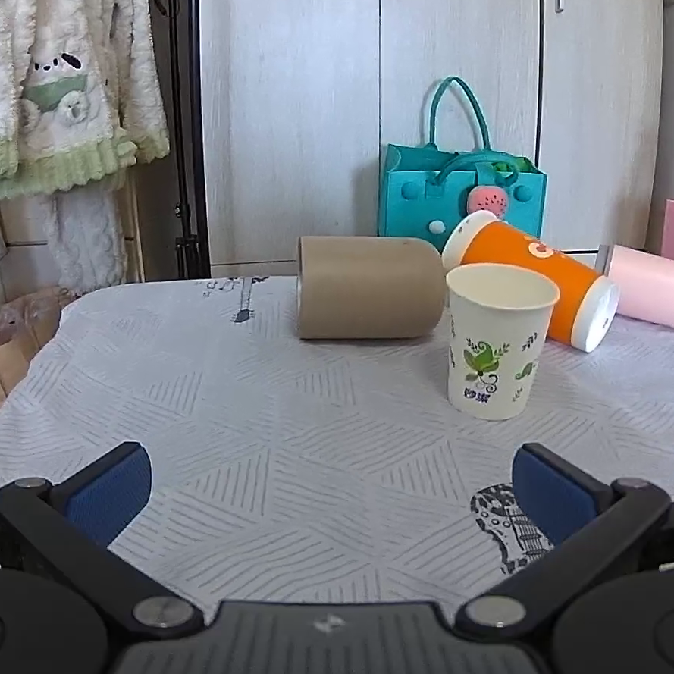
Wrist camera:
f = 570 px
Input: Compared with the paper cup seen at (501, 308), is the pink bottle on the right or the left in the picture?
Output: Right
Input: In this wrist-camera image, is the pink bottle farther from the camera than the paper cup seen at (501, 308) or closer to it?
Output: Farther
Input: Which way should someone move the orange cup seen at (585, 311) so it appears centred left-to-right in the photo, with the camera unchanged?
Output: Left
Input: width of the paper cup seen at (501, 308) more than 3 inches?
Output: No
